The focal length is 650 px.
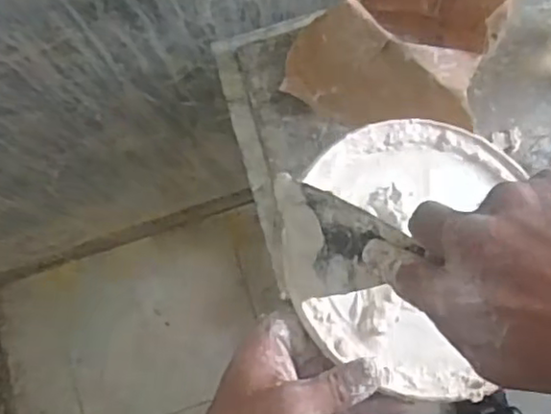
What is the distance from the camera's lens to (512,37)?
616mm

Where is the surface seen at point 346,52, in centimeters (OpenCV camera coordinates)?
(5.8, -12.3, 51.3)

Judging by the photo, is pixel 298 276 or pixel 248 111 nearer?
pixel 298 276

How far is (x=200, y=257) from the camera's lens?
146.5 centimetres

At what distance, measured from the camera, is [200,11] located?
0.747 meters

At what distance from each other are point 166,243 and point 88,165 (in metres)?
0.453

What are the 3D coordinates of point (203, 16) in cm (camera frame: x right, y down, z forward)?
(-7.6, -21.5, 75.6)

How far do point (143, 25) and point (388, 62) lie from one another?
1.140ft

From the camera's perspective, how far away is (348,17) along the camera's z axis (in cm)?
49.1

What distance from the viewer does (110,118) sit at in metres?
0.939

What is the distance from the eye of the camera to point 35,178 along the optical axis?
1036 millimetres

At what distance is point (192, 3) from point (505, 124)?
36.3 centimetres

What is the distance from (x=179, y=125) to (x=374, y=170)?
63.0 centimetres

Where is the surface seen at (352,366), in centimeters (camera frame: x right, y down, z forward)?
(4.4, 8.9, 35.7)

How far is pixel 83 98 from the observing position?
0.867 m

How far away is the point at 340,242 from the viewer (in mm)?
344

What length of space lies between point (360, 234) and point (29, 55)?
0.544 metres

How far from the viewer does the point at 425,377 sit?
0.368 m

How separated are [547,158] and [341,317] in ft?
1.054

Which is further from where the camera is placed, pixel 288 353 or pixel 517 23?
pixel 517 23
